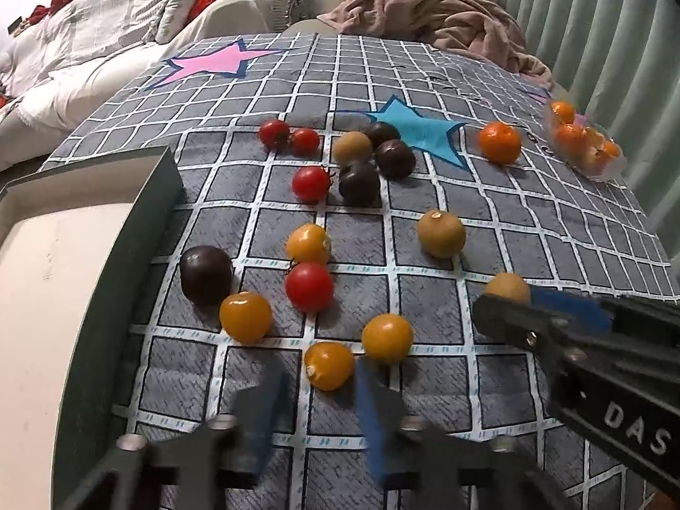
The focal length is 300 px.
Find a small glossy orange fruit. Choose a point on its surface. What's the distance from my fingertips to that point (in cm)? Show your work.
Where the fingertips would meet: at (318, 366), depth ~ 13.1 cm
Small glossy orange fruit: at (328, 360), depth ~ 11.6 cm
Forward = object depth - fingertip depth = 11.6 - 13.1 = -1.5 cm
Right of the fingertips ~ 0.4 cm
Down from the fingertips ~ -0.7 cm
Straight-line distance = sqrt(forward**2 + right**2 + down**2) = sqrt((-1.5)**2 + 0.4**2 + (-0.7)**2) = 1.7 cm
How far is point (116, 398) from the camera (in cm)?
11.4
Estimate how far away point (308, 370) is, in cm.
11.7
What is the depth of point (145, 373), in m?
0.123
